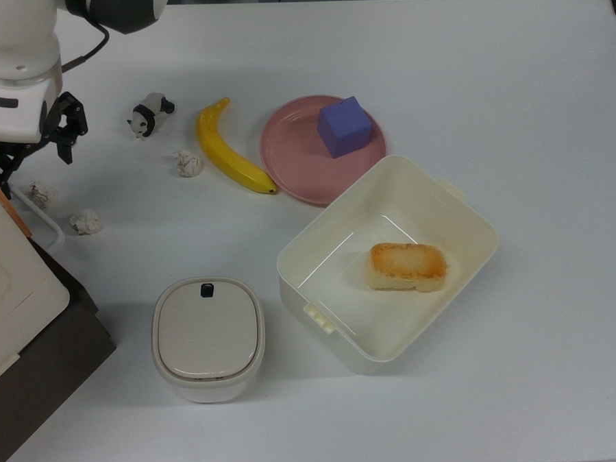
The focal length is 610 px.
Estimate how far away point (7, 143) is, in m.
0.69
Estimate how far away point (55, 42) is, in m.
0.60
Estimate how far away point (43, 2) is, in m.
0.54
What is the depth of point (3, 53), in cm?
56.2
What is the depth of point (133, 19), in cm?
60.5
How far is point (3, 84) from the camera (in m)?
0.59
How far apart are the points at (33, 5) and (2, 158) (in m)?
0.24
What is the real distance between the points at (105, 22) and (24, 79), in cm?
10.0
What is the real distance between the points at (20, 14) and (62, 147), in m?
0.28
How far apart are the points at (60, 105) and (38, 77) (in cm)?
13.5
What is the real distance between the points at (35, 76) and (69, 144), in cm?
18.6
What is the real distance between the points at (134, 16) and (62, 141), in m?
0.22
